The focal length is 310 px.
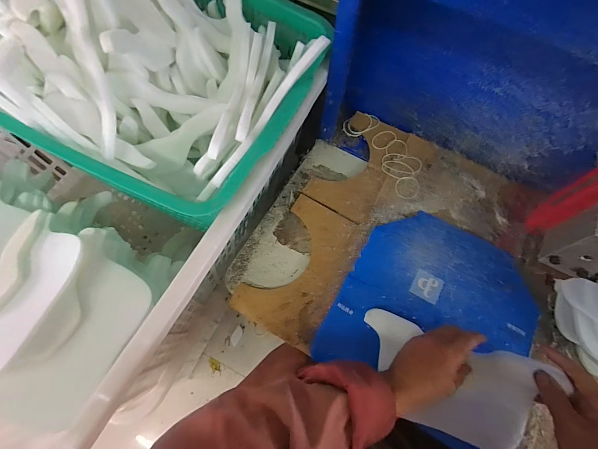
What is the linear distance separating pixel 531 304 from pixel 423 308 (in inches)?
6.97

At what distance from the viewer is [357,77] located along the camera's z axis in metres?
0.605

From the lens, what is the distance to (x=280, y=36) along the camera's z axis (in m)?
0.578

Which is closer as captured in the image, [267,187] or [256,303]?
[256,303]

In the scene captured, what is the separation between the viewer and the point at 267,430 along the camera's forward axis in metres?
0.293

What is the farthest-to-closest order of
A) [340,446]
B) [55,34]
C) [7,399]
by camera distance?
[55,34]
[7,399]
[340,446]

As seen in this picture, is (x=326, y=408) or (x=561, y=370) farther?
(x=561, y=370)

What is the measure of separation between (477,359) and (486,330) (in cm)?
8.5

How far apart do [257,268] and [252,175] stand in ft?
0.601

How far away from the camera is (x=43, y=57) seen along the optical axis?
0.406 metres

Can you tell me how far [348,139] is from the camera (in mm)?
655

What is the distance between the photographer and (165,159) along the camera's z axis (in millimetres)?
505

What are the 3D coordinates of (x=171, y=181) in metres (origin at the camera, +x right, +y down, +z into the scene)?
(-0.214, -0.073, 0.521)

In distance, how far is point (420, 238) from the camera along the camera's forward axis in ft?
1.832

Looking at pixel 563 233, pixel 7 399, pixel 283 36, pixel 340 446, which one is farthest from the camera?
pixel 283 36

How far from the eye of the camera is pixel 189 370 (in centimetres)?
100.2

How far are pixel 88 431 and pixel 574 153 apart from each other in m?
0.772

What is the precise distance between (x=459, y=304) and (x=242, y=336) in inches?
30.96

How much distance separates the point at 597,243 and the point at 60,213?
689 millimetres

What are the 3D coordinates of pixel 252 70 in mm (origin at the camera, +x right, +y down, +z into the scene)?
(-72, -241, 483)

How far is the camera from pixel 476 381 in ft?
1.406

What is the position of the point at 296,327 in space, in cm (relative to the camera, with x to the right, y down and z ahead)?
(-0.4, 16.3, 49.2)

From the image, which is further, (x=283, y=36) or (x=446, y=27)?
(x=283, y=36)
